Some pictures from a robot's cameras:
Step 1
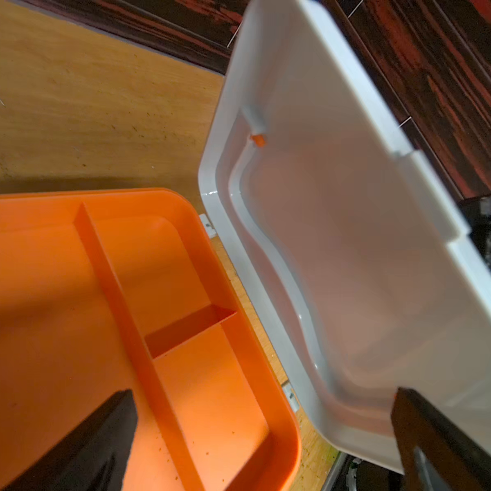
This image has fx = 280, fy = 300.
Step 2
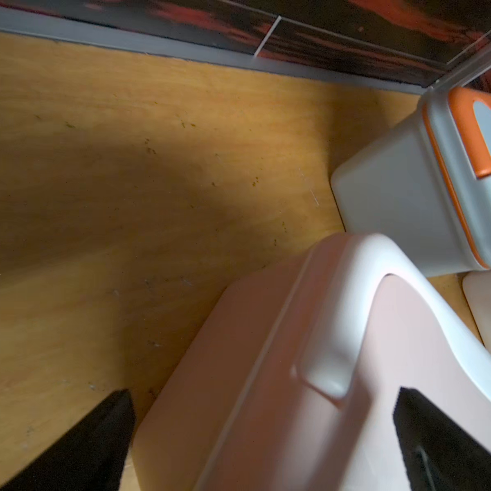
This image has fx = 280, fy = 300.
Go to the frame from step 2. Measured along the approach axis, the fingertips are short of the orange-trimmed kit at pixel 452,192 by 17.5 cm.
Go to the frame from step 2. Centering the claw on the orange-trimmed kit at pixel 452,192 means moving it 17.0 cm to the right and 2.1 cm up.
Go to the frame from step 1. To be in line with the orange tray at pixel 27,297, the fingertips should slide 12.5 cm to the left.
